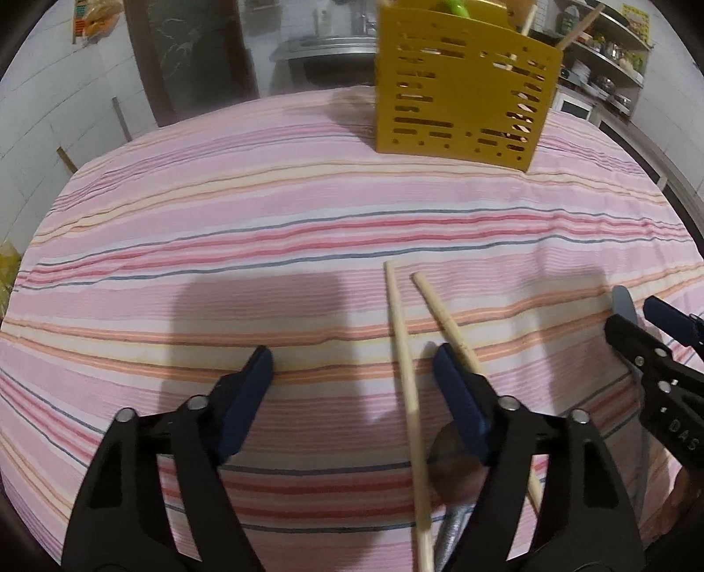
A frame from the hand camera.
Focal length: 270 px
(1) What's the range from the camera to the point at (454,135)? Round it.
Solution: 19 cm
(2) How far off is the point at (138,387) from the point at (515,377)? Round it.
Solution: 20 cm
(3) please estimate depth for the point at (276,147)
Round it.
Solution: 22 cm
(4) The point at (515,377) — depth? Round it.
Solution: 11 cm
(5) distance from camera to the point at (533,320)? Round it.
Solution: 12 cm
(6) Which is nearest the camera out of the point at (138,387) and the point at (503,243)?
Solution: the point at (138,387)
